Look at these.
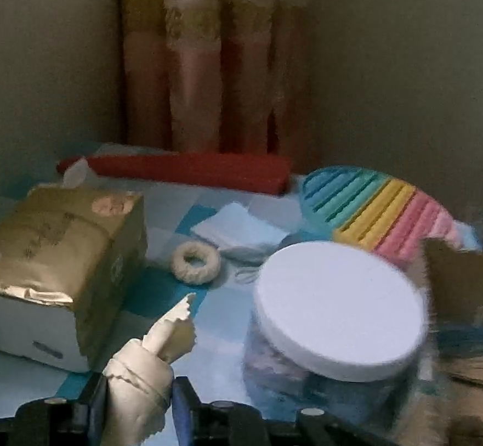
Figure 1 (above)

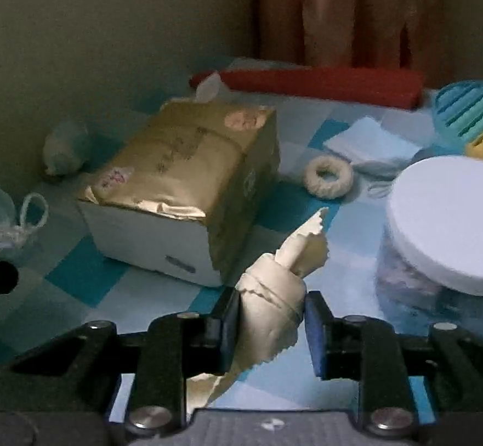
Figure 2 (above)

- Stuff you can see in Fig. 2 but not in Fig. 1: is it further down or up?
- down
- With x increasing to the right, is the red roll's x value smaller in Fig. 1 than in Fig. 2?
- yes
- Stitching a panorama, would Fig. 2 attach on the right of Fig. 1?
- no
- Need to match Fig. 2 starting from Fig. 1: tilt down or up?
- down
